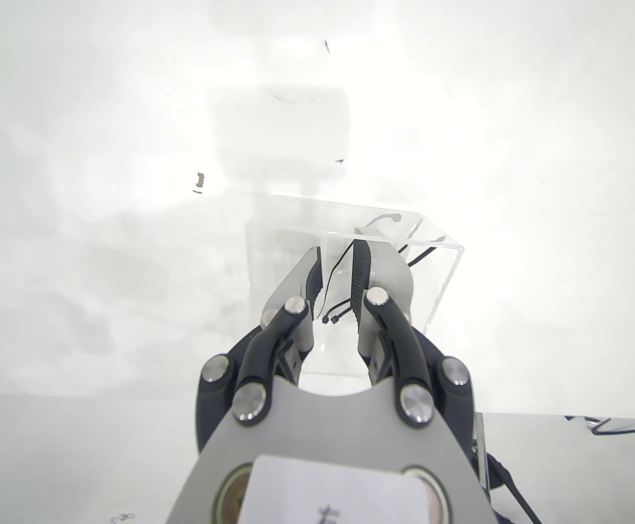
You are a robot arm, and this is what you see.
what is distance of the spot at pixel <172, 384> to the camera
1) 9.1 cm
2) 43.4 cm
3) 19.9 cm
3
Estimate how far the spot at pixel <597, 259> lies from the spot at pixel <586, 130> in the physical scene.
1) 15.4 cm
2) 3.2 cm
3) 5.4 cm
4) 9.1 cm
4
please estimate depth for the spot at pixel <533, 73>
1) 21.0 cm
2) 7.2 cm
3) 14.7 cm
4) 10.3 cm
4
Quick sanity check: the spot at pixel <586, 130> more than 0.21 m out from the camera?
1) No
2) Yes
1
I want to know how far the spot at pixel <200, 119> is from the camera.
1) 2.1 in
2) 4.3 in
2
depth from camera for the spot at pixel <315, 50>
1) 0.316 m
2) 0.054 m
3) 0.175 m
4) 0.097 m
4
